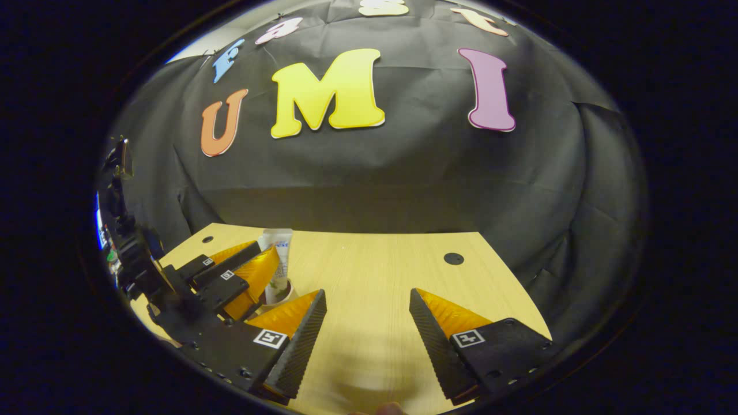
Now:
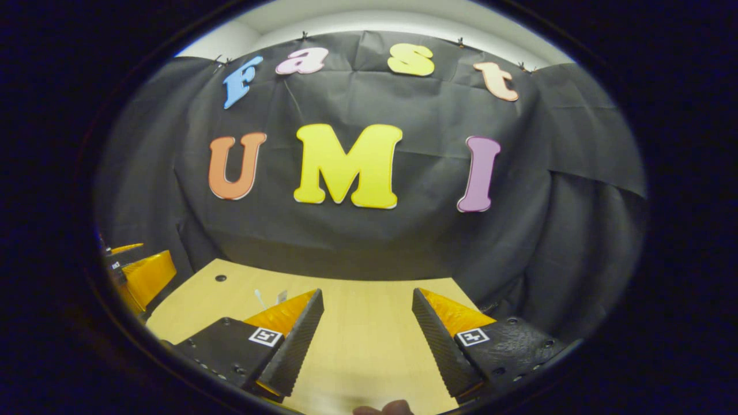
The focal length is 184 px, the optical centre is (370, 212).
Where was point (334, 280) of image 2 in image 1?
[323, 233]
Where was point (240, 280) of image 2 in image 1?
[225, 239]
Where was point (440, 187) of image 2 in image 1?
[440, 98]
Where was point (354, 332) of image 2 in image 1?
[336, 294]
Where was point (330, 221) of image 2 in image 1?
[309, 153]
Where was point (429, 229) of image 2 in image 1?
[437, 153]
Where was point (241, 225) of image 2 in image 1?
[226, 180]
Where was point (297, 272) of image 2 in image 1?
[285, 226]
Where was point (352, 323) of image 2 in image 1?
[336, 280]
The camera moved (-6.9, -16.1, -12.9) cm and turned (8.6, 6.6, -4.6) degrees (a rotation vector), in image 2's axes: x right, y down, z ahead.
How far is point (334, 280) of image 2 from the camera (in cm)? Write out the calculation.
Match in image 1: (323, 233)
Lens distortion: too large to triangulate
Estimated depth ≈ 65.3 cm
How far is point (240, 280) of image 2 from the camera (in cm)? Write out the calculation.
Match in image 1: (225, 239)
Lens distortion: too large to triangulate
Estimated depth ≈ 53.4 cm
